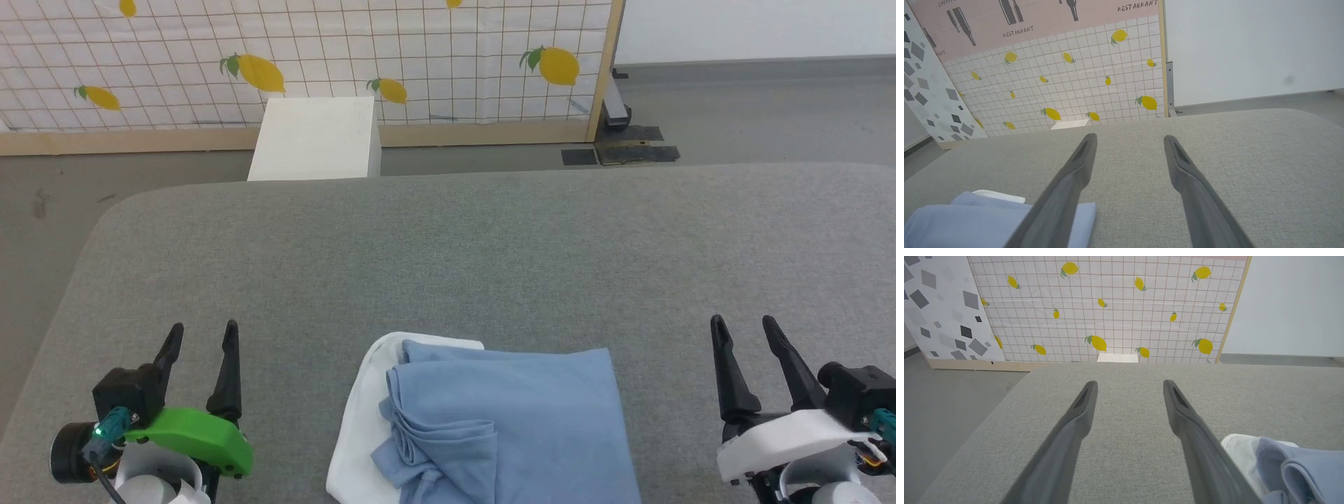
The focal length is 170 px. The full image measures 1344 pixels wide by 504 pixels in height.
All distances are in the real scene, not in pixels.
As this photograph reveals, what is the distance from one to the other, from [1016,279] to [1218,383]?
887 millimetres

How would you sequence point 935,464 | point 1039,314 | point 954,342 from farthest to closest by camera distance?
point 954,342 → point 1039,314 → point 935,464

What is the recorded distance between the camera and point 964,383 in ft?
2.992

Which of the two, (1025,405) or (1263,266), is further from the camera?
(1263,266)

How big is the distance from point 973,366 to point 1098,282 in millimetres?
895

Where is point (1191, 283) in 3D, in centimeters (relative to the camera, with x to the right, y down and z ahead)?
(30.2, -39.2, 72.8)

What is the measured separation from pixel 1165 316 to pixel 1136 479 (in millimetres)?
753

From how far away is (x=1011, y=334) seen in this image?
87.7 cm

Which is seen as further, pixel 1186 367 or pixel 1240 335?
pixel 1240 335

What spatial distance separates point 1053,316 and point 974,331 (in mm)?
448

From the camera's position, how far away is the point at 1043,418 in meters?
0.276

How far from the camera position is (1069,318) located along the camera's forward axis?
82.6 cm

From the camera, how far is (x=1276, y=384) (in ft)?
1.127

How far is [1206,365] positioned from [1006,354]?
1.007 m

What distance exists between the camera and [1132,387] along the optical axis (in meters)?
0.337

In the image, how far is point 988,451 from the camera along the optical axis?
0.756 ft

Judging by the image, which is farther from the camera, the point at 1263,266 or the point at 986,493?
the point at 1263,266

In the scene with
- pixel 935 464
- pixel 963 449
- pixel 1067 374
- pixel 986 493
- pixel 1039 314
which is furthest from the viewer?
pixel 1039 314

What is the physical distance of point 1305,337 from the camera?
3.282ft

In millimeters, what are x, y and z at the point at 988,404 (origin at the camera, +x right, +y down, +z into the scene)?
(-637, 144, 787)

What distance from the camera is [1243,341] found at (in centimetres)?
102.7

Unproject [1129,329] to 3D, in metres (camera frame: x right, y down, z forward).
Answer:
(0.036, -0.220, 0.846)

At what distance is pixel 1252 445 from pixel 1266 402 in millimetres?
127
